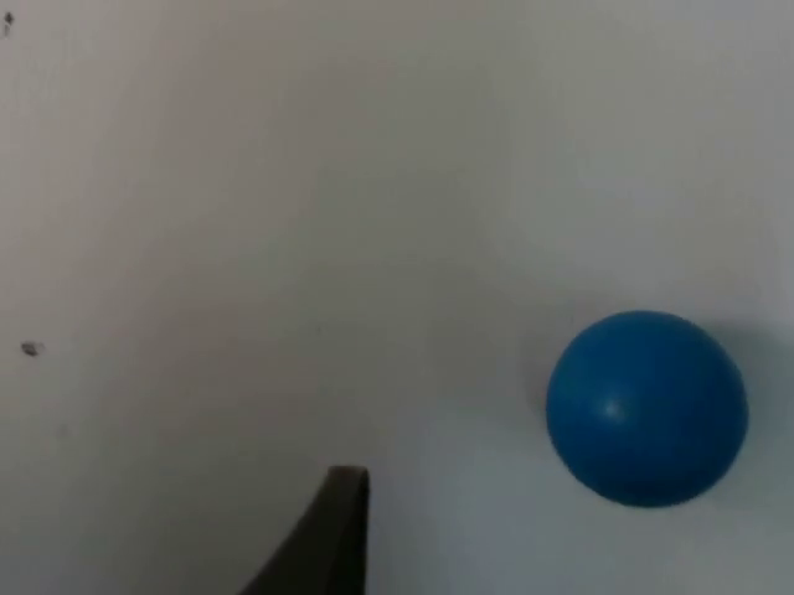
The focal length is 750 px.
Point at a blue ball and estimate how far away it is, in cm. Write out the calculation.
Position in the image: (646, 405)
Endpoints: (647, 311), (647, 506)
Apparent size = 506 - 311 = 195 px
Physical size: about 4.7 cm
Distance from the camera = focal length * physical size / apparent size = 750 * 4.7 / 195 = 18.1 cm
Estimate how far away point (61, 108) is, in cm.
18.8
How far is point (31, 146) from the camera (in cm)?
18.8
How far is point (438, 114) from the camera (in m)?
0.190
